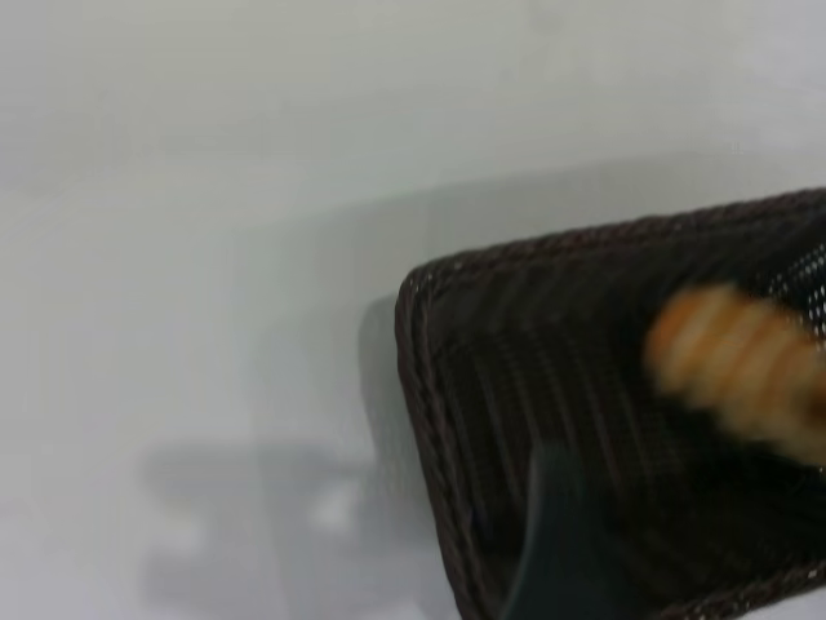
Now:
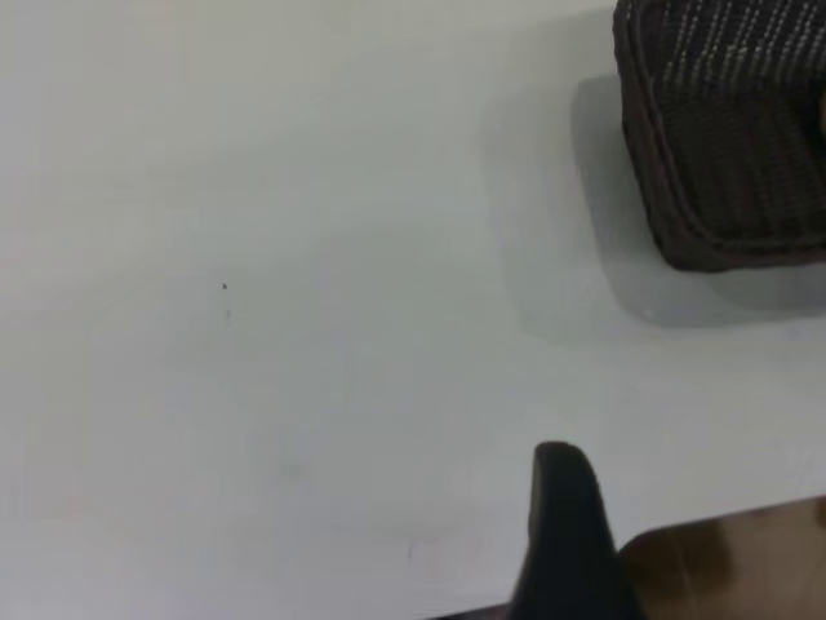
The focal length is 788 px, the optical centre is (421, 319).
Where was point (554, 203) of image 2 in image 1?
[338, 484]
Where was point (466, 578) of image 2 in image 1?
out of view
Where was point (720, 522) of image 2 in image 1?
out of view
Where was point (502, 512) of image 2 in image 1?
out of view
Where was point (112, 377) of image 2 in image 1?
out of view
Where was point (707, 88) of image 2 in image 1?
[513, 328]
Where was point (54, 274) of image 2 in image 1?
out of view
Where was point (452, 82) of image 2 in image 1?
[208, 316]
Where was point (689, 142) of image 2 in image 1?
[493, 399]
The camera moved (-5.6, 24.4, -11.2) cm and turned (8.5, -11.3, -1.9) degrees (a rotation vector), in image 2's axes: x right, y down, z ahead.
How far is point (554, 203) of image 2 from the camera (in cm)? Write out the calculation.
Same point in image 1: (338, 484)
Lens distortion: small
Corrected for the turn = (338, 484) rotated by (-8.5, 11.3, 1.9) degrees = (486, 610)
Shift in y = 610 - 203 = 407 px
Pixels from centre = 610 - 319 = 291 px
Depth = (focal length · move down - pixels from centre · move ahead) / shift = (788 · 24.4 - 291 · (-11.2)) / 407 = (19227.2 - (-3259.2)) / 407 = 22486.4 / 407 = 55.2 cm
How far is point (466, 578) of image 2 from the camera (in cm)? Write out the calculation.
Same point in image 1: out of view, so can't triangulate
Depth ≈ 45.6 cm
